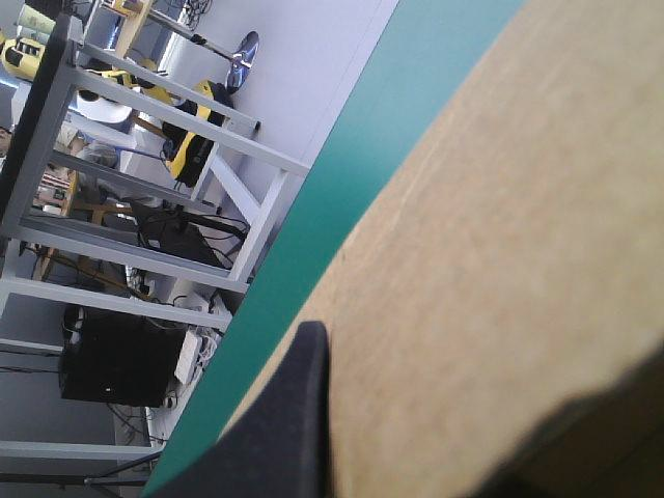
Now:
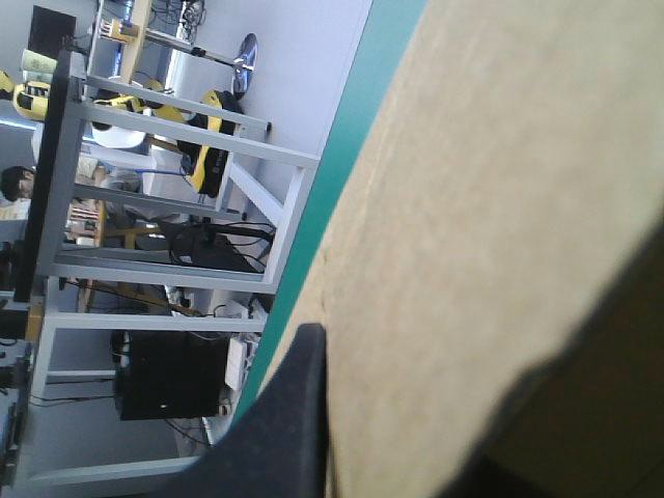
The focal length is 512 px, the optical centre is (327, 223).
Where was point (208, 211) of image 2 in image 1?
[182, 199]
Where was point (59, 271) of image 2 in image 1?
[23, 234]
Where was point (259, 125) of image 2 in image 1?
[248, 122]
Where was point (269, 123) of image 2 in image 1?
[258, 123]
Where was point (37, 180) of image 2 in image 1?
[15, 138]
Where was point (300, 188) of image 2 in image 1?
[280, 191]
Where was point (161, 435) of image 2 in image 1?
[100, 419]
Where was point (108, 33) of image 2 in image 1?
[110, 4]
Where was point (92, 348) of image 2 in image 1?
[44, 319]
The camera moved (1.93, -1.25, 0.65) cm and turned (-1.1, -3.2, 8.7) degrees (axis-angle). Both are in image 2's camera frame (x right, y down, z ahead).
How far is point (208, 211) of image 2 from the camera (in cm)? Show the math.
Match in image 1: (182, 199)
Lens distortion: small
Without the rotation = (182, 199) rotated by (1.1, 3.2, -8.7) degrees = (210, 209)
Shift in x = 210 - 208 = 2 px, too small to triangulate
Estimated depth ≈ 317.9 cm
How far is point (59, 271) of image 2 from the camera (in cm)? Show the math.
Match in image 1: (23, 234)
Lens distortion: small
Without the rotation = (23, 234) rotated by (1.1, 3.2, -8.7) degrees = (65, 266)
Shift in x = 65 - 59 = 6 px, too small to triangulate
Estimated depth ≈ 191.1 cm
